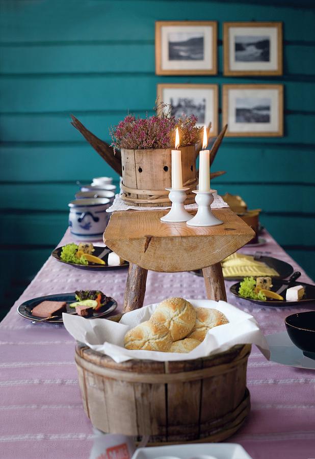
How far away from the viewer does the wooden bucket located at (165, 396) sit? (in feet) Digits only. 4.4
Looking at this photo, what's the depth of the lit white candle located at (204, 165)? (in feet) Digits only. 5.6
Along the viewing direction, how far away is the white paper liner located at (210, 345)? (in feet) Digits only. 4.5
